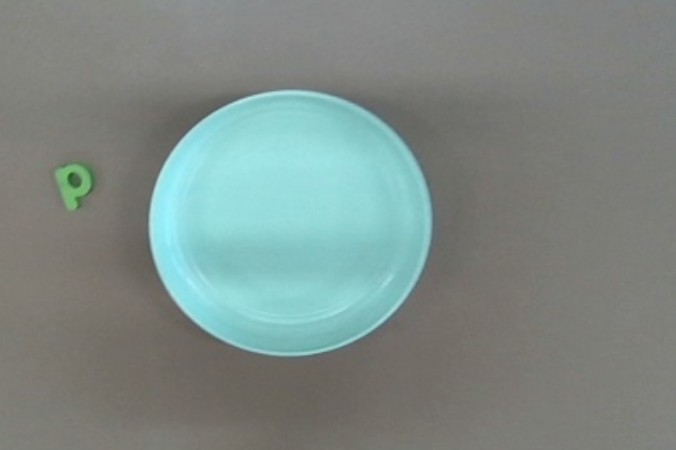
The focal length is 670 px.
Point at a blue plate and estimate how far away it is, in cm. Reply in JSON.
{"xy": [294, 219], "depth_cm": 48.9}
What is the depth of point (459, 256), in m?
0.503
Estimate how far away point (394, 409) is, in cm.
55.2
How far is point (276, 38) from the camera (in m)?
0.449
